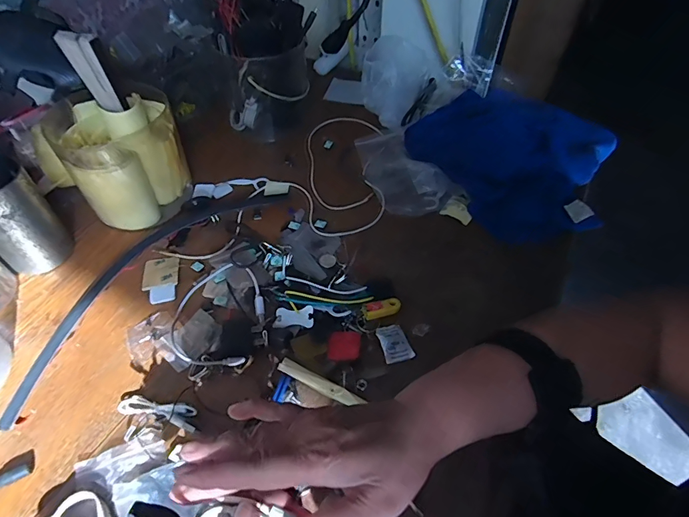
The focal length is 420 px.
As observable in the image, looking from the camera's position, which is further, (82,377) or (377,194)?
(377,194)

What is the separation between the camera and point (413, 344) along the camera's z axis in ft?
1.35

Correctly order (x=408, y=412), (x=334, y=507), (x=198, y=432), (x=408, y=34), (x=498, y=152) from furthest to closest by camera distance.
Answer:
1. (x=408, y=34)
2. (x=498, y=152)
3. (x=198, y=432)
4. (x=408, y=412)
5. (x=334, y=507)

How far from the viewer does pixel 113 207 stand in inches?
18.71

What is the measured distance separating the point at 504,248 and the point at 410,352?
0.18 meters

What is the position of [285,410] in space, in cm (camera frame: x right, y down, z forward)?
(-4.1, 10.5, 29.1)

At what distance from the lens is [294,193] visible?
0.54 meters

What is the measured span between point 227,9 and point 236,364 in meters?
0.43

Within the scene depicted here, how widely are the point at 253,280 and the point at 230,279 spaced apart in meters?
0.02

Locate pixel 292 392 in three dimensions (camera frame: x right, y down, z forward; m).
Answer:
(-0.047, 0.121, 0.381)

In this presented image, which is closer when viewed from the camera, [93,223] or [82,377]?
[82,377]

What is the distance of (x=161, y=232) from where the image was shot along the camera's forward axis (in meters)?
0.47

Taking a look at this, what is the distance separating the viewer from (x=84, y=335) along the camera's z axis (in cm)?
42.1

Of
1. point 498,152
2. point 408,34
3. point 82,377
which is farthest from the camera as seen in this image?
point 408,34

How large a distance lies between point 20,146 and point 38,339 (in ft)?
0.74

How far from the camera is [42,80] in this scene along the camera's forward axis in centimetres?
42.4

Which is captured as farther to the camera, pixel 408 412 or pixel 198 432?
pixel 198 432

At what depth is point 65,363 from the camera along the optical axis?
1.322ft

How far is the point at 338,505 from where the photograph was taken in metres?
0.23

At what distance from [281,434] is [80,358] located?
0.26m

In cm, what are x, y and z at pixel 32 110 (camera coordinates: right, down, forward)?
(-34.4, -16.3, 46.5)

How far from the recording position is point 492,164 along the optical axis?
0.51 m

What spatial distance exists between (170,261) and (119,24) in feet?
1.37
